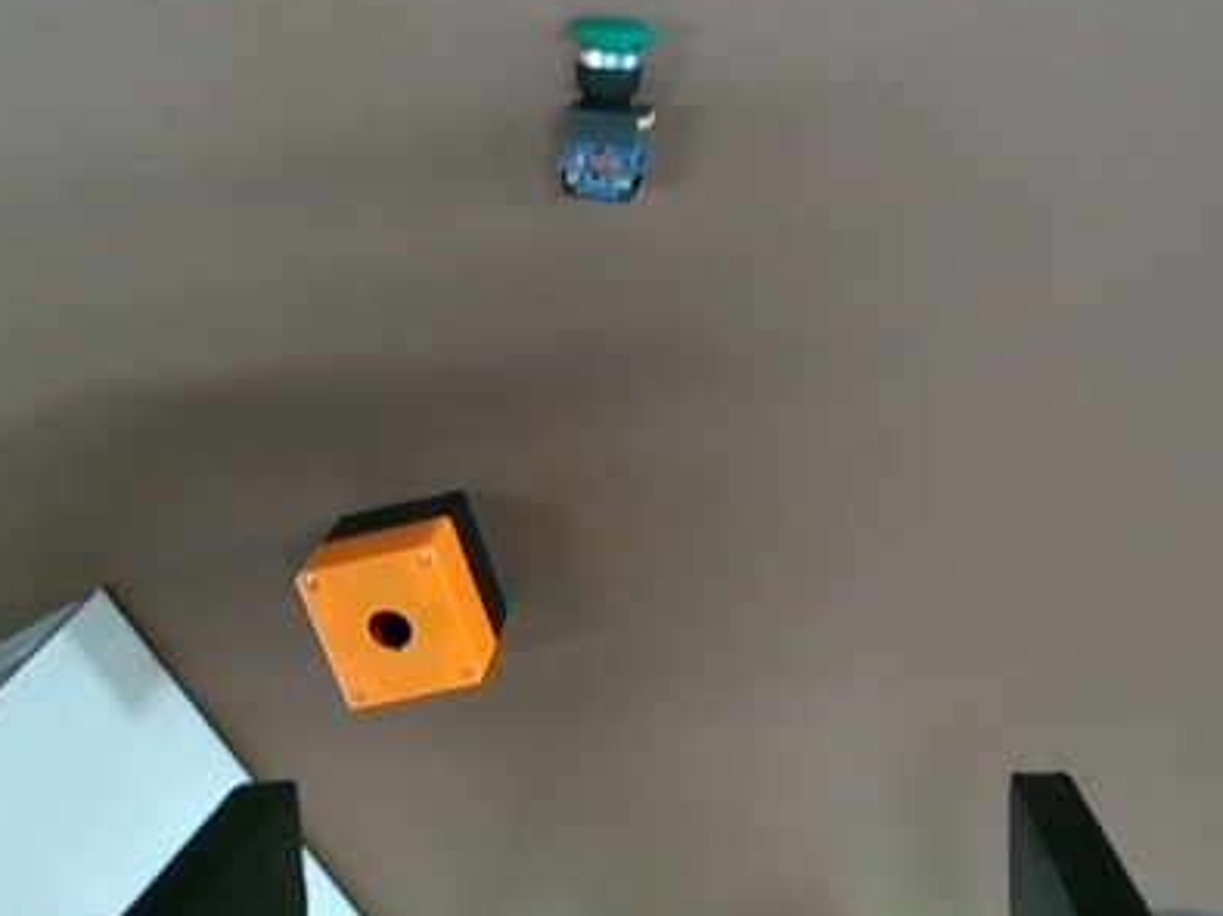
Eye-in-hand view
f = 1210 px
Along the camera's viewing axis, the orange box @ (x=401, y=594) is fifty-seven centimetres out.
The orange box @ (x=401, y=594) is approximately nine centimetres in width.
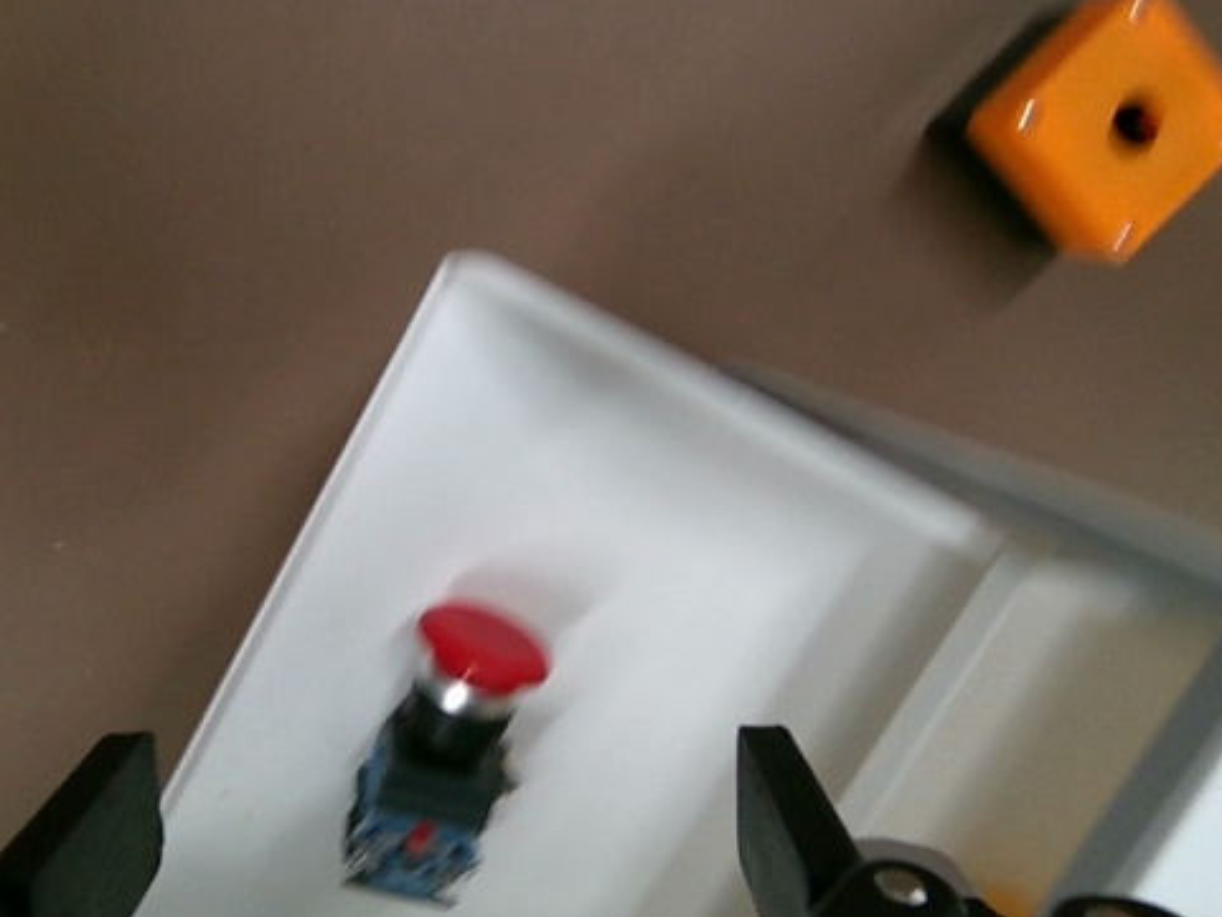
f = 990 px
Along the camera's viewing axis, the red button @ (x=483, y=649) is twenty-seven centimetres out.
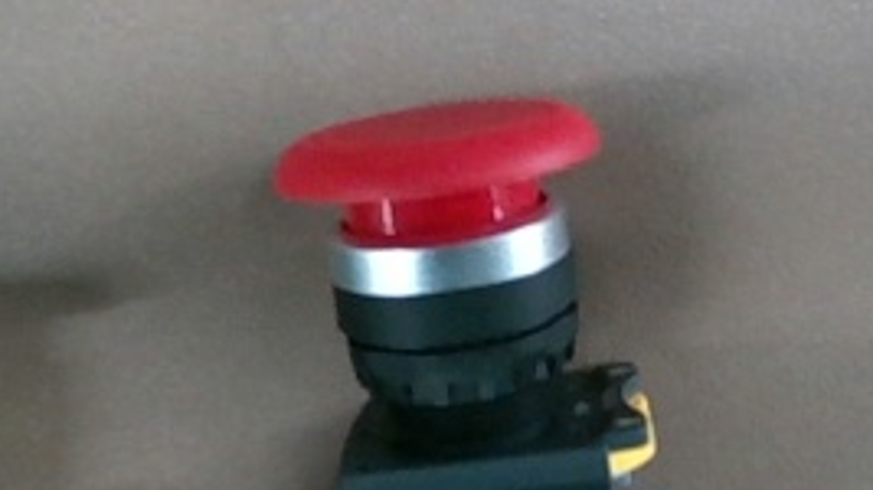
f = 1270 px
Along the camera's viewing axis, the red cap @ (x=436, y=171) is fifteen centimetres out.
